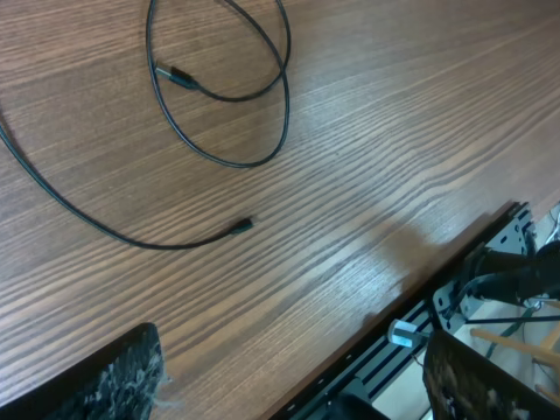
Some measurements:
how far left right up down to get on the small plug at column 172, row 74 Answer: 4.1 in to the left, 1.5 in up
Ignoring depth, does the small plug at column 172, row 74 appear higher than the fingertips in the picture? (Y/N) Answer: Y
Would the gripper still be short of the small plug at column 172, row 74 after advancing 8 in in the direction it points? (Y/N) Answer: Y
